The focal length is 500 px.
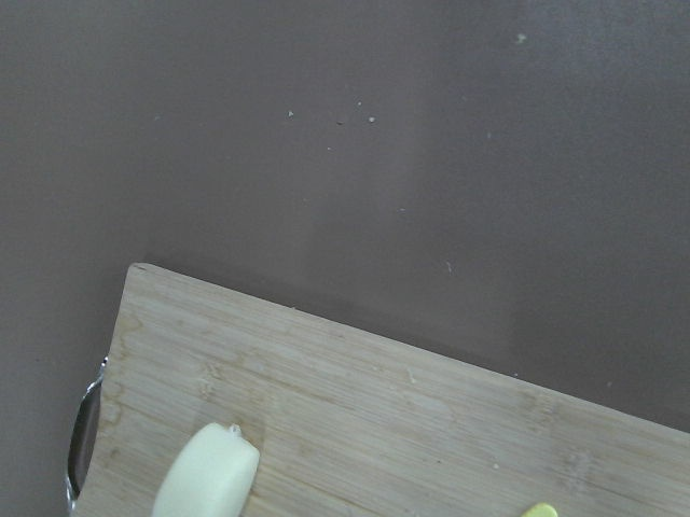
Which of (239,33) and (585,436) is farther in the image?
(239,33)

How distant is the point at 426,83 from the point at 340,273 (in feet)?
0.385

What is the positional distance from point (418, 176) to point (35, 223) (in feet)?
0.902

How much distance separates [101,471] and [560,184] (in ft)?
1.037

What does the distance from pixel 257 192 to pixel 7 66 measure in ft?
0.761

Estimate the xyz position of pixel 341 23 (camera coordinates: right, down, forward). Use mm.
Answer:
(-3, -138, 295)

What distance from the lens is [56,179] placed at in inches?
13.84

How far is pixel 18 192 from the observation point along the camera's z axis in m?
0.361

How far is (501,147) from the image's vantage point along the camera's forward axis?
0.266m

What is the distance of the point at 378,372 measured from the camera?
0.263 metres

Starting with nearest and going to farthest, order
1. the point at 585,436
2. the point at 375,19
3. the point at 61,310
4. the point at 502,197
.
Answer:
1. the point at 585,436
2. the point at 502,197
3. the point at 375,19
4. the point at 61,310

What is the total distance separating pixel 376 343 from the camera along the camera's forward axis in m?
0.264

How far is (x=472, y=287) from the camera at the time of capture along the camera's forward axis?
268mm

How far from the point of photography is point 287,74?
303 millimetres

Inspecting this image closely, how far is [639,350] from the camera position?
244mm

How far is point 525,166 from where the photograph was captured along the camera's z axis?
262mm

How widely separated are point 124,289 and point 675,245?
0.306m

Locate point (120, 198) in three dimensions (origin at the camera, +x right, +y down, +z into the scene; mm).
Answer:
(-152, -39, 335)

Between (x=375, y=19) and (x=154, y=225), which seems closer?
(x=375, y=19)

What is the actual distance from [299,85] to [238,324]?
147 millimetres

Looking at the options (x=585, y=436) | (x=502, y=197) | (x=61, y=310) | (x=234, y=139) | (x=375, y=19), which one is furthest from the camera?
(x=61, y=310)

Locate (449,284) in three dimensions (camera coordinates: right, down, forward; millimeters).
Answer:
(56, 15, 271)

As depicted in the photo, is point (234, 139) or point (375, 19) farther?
point (234, 139)
